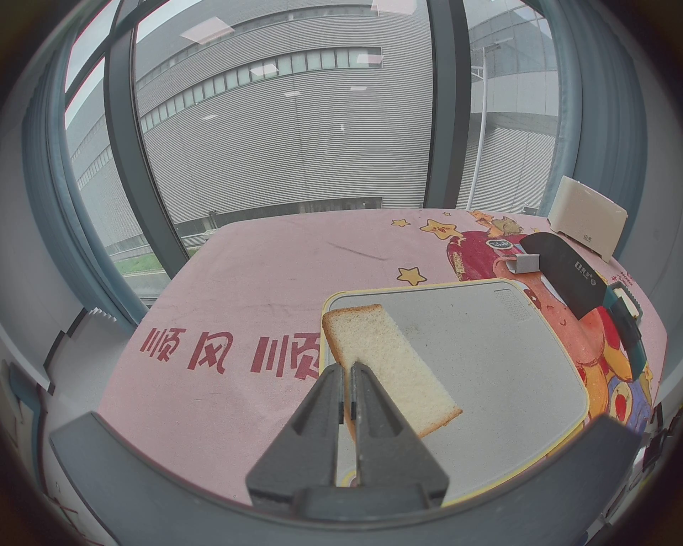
[INFO] the surface at x=497, y=347 depth: 5 inches
[INFO] the surface at x=497, y=347 distance from the surface at x=453, y=366: 2 inches
[INFO] the surface at x=431, y=154 z-depth: 26 inches
